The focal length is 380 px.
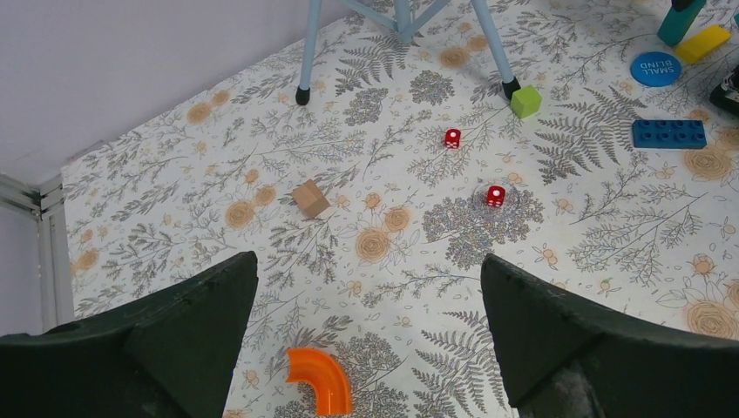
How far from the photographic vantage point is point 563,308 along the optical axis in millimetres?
88

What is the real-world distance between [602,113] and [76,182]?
2.421 feet

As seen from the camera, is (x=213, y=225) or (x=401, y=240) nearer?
(x=401, y=240)

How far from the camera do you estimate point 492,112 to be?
1.539ft

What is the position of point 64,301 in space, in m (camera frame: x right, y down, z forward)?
(-0.407, 0.118, 0.492)

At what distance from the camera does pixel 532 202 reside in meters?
0.413

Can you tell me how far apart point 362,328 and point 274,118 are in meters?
0.321

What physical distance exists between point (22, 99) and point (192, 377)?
23.86 inches

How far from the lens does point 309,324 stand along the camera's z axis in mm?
407

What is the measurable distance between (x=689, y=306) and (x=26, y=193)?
34.62 inches

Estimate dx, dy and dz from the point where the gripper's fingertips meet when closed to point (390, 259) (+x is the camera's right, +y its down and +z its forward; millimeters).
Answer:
(24, 33, 270)

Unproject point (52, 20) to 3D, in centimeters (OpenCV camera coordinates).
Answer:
(-37.7, -22.8, 44.0)

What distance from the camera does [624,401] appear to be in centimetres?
6.4

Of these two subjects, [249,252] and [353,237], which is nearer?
[249,252]

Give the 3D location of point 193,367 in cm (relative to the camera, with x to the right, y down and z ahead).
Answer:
(-4.6, 4.0, 9.7)

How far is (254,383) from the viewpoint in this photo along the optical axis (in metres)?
0.394

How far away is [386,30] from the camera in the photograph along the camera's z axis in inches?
22.24

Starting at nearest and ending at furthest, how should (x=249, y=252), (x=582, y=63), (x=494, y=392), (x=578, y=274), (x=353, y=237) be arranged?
(x=249, y=252) < (x=494, y=392) < (x=578, y=274) < (x=353, y=237) < (x=582, y=63)

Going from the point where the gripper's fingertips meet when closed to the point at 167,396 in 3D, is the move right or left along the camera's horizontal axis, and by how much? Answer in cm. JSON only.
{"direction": "left", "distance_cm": 4.4}

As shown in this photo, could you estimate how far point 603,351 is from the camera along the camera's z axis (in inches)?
2.71

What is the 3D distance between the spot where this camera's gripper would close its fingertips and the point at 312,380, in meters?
0.271

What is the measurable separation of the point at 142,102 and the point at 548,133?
581 millimetres

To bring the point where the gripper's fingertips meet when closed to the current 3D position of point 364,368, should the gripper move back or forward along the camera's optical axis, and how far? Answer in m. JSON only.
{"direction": "forward", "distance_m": 0.229}

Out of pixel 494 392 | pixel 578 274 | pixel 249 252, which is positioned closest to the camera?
pixel 249 252

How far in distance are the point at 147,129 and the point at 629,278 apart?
0.670m

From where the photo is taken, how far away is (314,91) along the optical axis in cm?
54.2

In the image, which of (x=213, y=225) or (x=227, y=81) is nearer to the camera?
(x=213, y=225)
